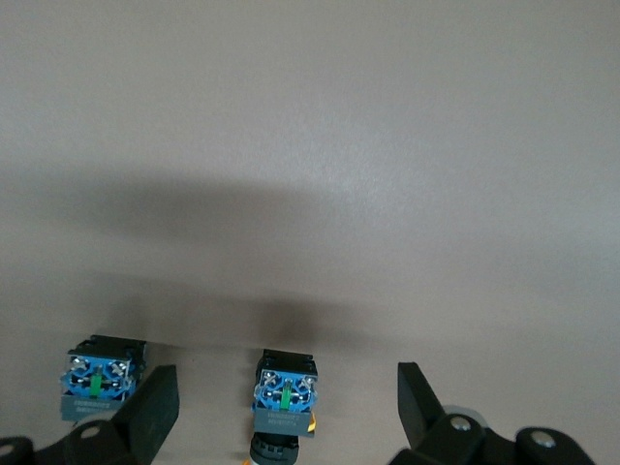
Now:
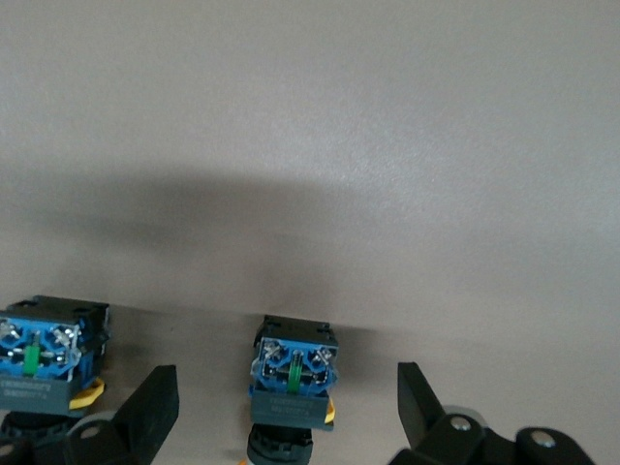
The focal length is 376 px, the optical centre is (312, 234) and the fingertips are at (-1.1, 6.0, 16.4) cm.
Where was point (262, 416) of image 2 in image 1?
[261, 426]
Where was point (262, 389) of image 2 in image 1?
[261, 407]
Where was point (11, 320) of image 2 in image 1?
[81, 357]
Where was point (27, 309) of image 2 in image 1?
[90, 347]
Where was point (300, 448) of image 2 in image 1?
[289, 450]
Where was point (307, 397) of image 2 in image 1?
[295, 412]
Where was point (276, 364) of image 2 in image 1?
[273, 388]
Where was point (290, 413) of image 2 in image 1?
[282, 424]
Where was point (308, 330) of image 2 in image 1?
[296, 363]
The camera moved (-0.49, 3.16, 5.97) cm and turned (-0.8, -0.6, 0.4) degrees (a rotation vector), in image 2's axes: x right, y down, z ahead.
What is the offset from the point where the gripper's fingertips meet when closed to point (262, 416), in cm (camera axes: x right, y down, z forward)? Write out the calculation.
Match in image 1: (261, 426)
Lens distortion: small
Without the rotation = (261, 426) rotated by (0.8, 0.6, -0.4) degrees = (267, 420)
Parallax in x = 267 − 262 = 5 px, too small to triangulate
Depth by eye ≈ 15.9 cm
Right of the camera = (x − centre x) × depth ÷ focal length = (262 − 312) × 15.9 ÷ 376 = -2.1 cm
Down from the camera = (y − centre y) × depth ÷ focal length = (416 − 234) × 15.9 ÷ 376 = 7.7 cm
Offset = (right, down, depth) − fingertips = (-2.1, 7.7, 15.9) − (-1.1, 6.0, 16.4) = (-1.0, 1.7, -0.5) cm
If I closed now, would that point be between the fingertips? maybe
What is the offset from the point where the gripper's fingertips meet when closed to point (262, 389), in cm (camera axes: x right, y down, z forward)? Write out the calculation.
Match in image 1: (261, 407)
Lens distortion: small
Without the rotation = (261, 407) rotated by (0.8, 0.6, -0.4) degrees = (266, 401)
Parallax in y = 401 − 389 = 12 px
Pixels from centre = 401 − 234 = 167 px
Depth = (focal length × move down − pixels from centre × move ahead) ÷ parallax = (376 × 3.16 − 167 × 5.97) ÷ 12 = (1188.16 − 996.99) ÷ 12 = 191.17 ÷ 12 = 15.9 cm
Right of the camera = (x − centre x) × depth ÷ focal length = (262 − 312) × 15.9 ÷ 376 = -2.1 cm
Down from the camera = (y − centre y) × depth ÷ focal length = (389 − 234) × 15.9 ÷ 376 = 6.6 cm
Offset = (right, down, depth) − fingertips = (-2.1, 6.6, 15.9) − (-1.1, 6.0, 16.4) = (-1.0, 0.6, -0.5) cm
If I closed now, would that point be between the fingertips? yes
